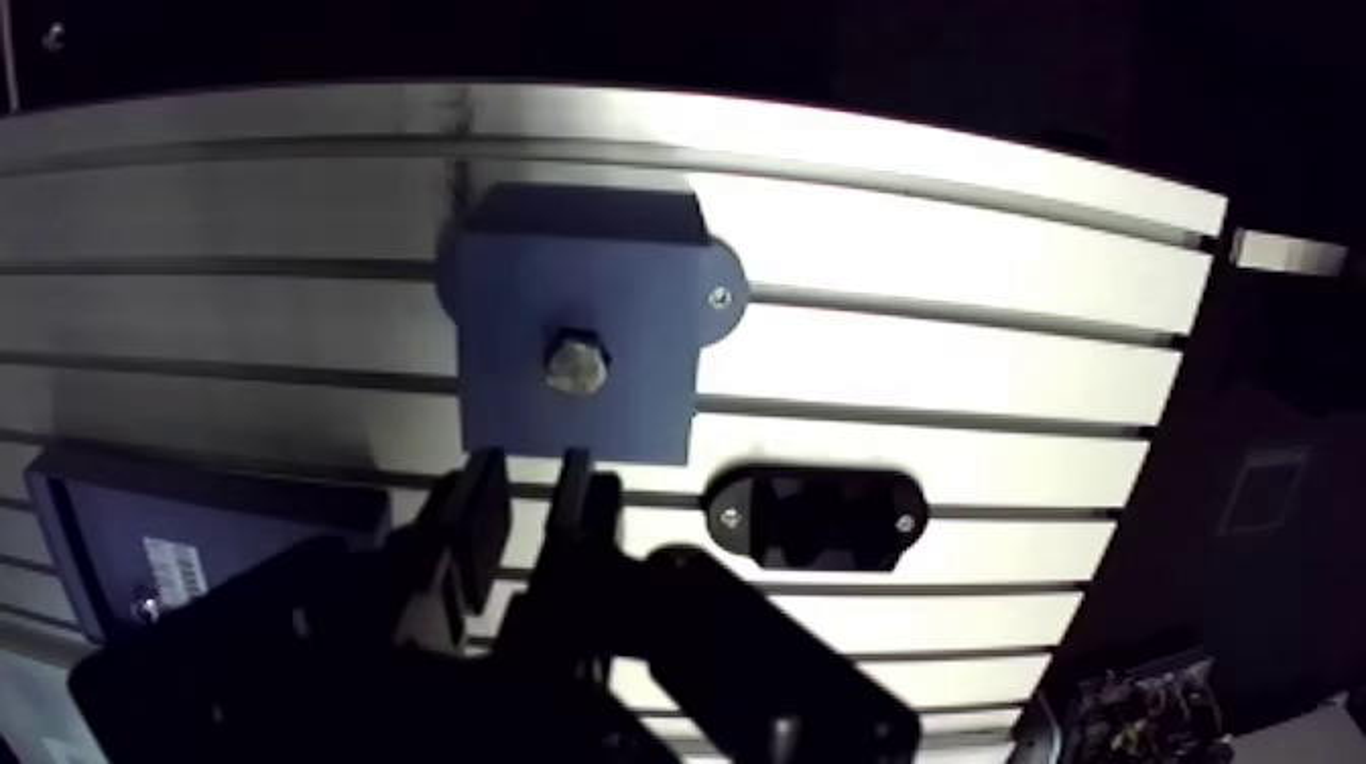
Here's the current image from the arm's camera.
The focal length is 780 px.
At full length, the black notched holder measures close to 10.4 cm.
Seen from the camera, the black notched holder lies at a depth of 32.9 cm.
